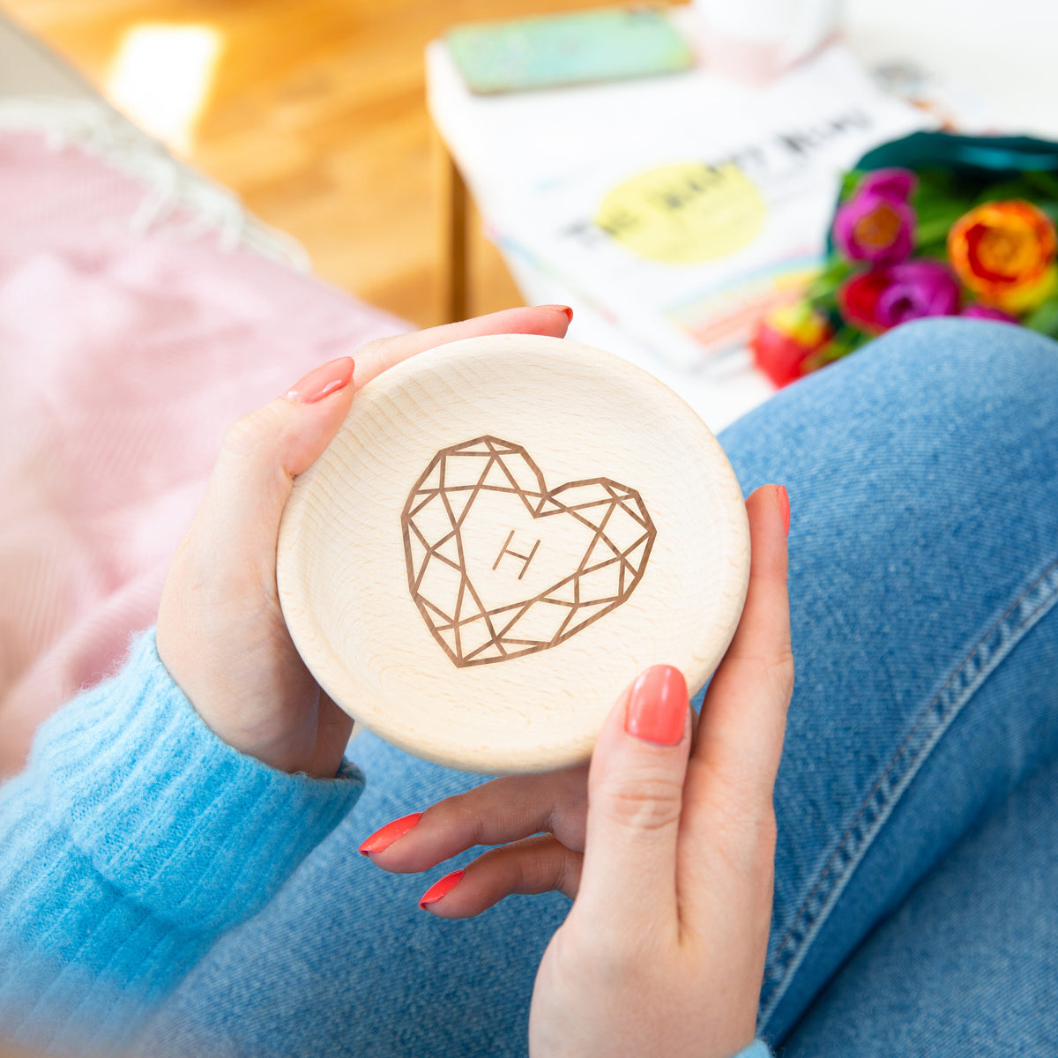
Input: How do the round wooden dish located at (510, 550) and the point at (111, 332) compare, which is closer to the camera? Reply in plain English.
Output: The round wooden dish located at (510, 550) is closer.
Input: How do the point at (43, 363) and the point at (370, 587) compare, which is closer to the camera? Reply in plain English.
Output: The point at (370, 587) is closer.
Input: How far away does the point at (866, 271) sit from the point where this was shot in cm? Reply in plain English.
Output: 46.8 cm or so.
